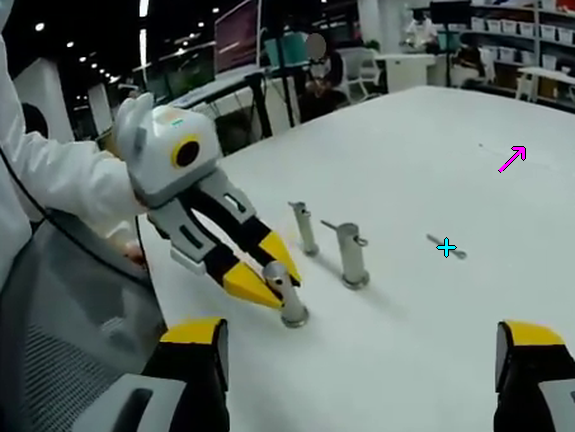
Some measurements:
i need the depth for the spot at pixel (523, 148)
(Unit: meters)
Estimated at 0.375 metres.

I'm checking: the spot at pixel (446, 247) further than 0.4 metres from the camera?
No.

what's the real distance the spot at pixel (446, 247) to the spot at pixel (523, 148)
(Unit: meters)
About 0.366 metres apart.

